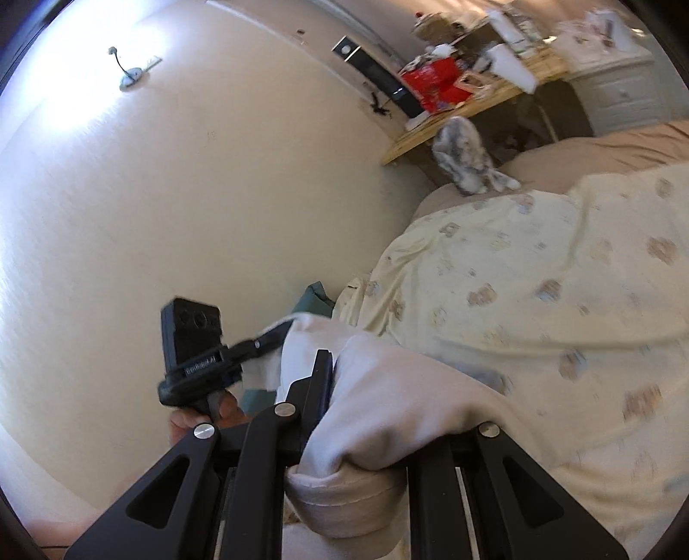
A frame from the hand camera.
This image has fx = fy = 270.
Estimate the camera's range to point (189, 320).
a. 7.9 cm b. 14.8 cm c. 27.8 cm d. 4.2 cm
c
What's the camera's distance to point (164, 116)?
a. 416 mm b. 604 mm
b
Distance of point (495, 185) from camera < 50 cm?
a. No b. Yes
a
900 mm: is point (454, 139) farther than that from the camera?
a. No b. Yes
a
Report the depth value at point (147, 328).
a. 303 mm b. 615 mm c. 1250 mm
b
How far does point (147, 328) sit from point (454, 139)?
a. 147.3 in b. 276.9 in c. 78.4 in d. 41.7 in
d
